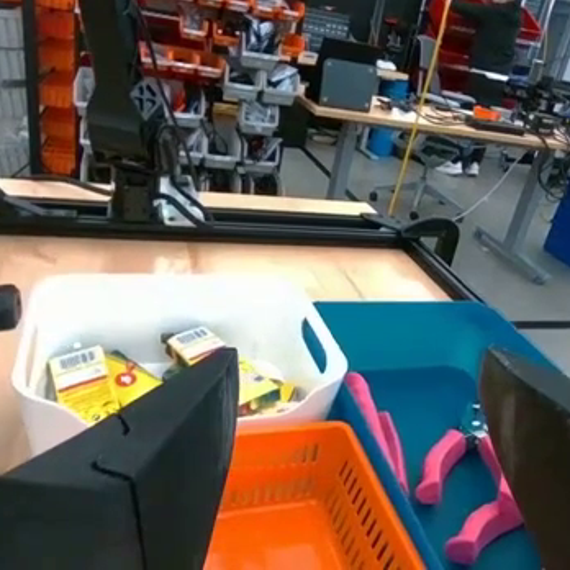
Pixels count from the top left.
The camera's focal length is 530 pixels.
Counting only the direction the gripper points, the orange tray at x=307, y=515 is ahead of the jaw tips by 6 inches.
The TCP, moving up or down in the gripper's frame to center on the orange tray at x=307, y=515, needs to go 8 inches down.
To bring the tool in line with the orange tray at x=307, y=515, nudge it left.
